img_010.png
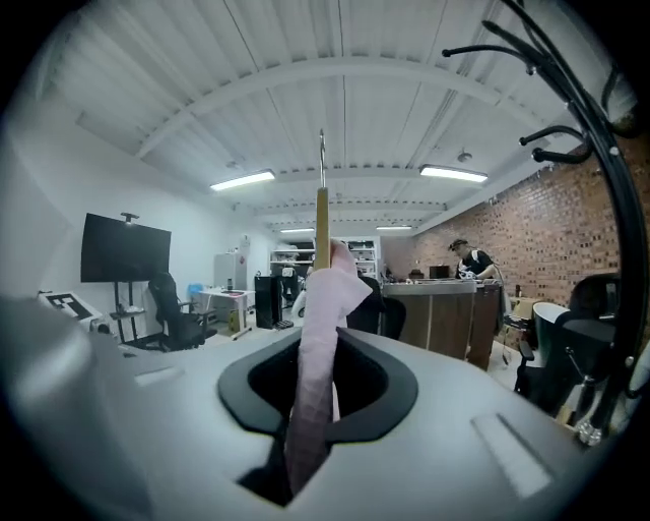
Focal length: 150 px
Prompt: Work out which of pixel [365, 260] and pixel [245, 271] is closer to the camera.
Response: Pixel [245, 271]

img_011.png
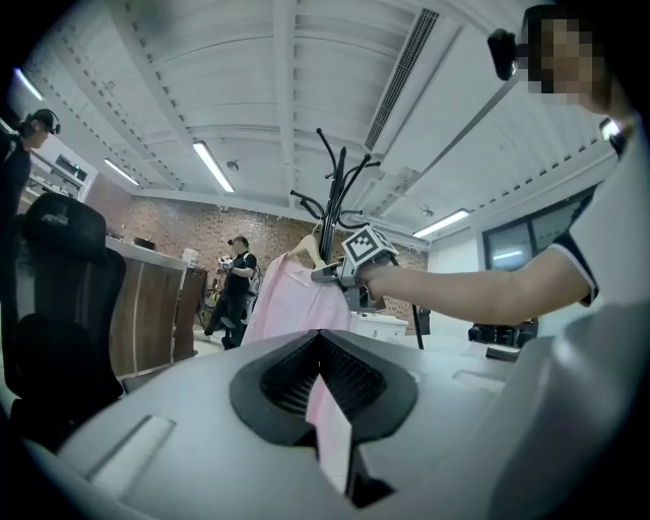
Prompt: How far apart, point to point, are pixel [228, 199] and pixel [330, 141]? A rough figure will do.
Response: 2.6 m

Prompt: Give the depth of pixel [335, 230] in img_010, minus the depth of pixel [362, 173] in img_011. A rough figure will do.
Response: 2.8 m

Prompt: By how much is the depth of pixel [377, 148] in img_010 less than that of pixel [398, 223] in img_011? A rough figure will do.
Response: 1.3 m

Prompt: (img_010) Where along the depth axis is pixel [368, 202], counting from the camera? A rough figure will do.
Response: 3.8 m

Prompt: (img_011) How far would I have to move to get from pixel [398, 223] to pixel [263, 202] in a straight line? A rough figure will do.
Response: 3.0 m

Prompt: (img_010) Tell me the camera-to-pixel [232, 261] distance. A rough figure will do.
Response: 3.1 m

